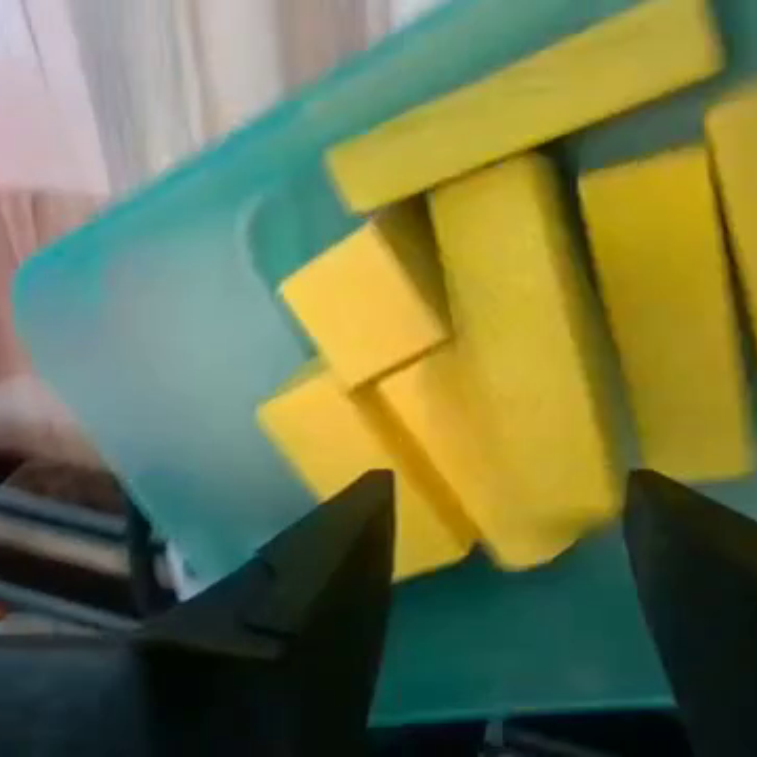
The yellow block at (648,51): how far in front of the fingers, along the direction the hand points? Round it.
0.03 m

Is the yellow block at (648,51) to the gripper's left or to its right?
Right

